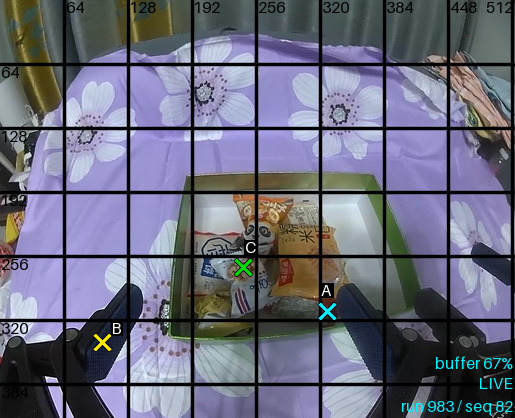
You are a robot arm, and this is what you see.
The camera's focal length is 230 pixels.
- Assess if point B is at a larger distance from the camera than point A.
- no
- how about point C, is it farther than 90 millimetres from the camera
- yes
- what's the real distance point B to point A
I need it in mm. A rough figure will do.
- 224 millimetres
